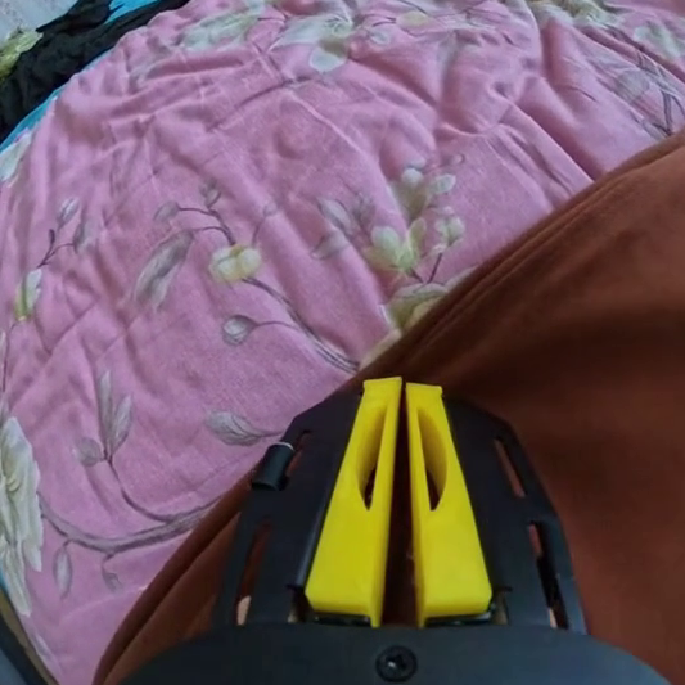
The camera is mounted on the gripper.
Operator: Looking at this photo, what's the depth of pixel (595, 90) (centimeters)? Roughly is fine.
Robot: 20
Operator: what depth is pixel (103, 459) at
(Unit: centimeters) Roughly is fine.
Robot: 20
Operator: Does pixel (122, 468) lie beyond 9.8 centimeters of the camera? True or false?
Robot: true
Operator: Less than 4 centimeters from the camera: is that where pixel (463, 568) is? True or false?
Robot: false
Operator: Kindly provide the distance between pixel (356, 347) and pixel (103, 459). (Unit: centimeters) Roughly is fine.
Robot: 18
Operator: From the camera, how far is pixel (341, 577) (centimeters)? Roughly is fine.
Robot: 6
